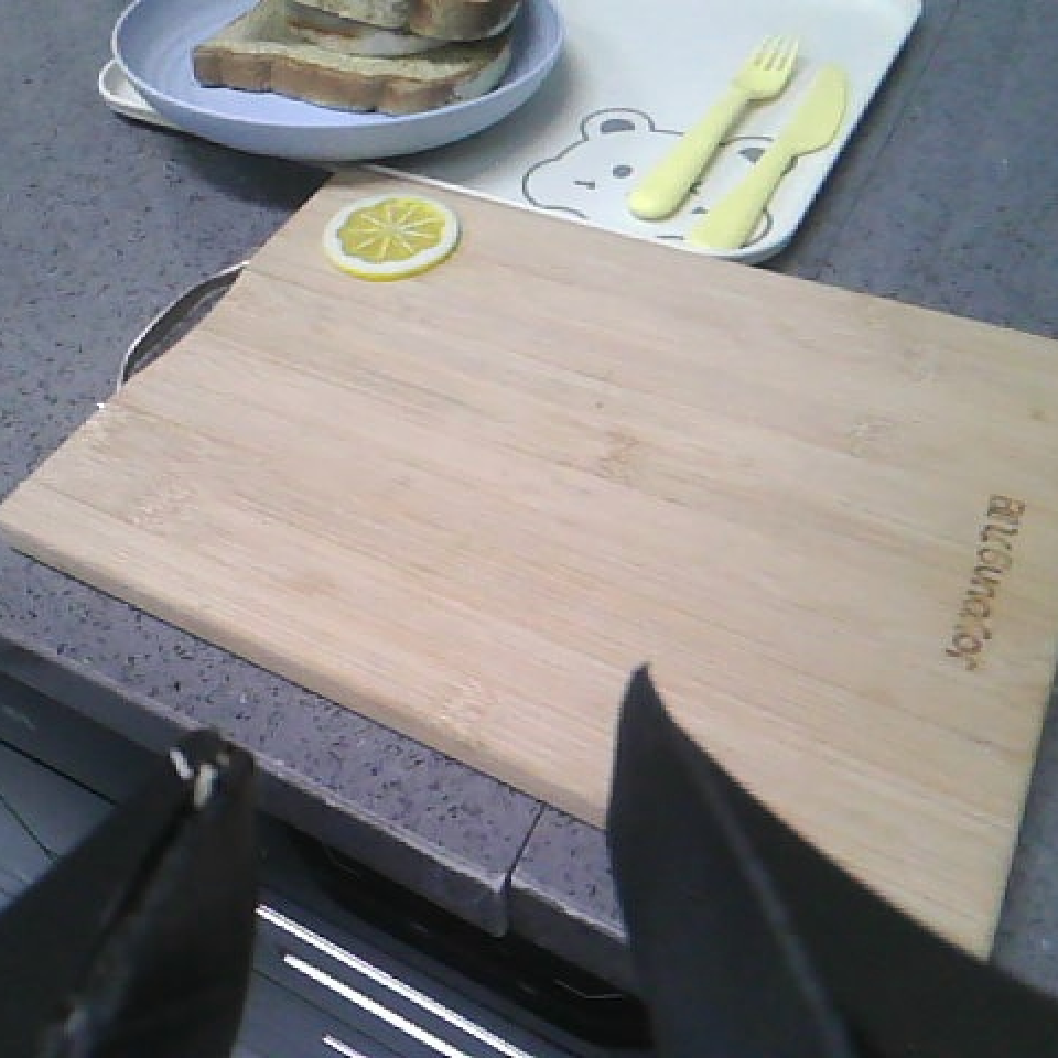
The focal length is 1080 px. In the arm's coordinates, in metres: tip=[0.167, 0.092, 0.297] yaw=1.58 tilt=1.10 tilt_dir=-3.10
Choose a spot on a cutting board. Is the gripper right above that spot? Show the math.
Cutting board: at (587, 463)
Going straight down, the gripper lands: below the image
Offset right in the image ≈ 0.046 m
Offset up in the image ≈ 0.209 m
Image right, in the arm's axes = (cos(yaw), sin(yaw)) = (cos(1.58), sin(1.58)) = (-0.009, 1.000)
Image up, in the arm's axes = (-sin(yaw), cos(yaw)) = (-1.000, -0.009)
Move = offset right × image right + offset up × image up = 0.046 × (-0.009, 1.000) + 0.209 × (-1.000, -0.009) = (-0.209, 0.044) m
Target = tip + move = (0.167, 0.092) + (-0.209, 0.044) = (-0.042, 0.136) m
Distance to move = √((-0.209)² + 0.044²) = 0.214 m
Lined up (within 0.02 m)? 0.214 ≥ 0.02, so no
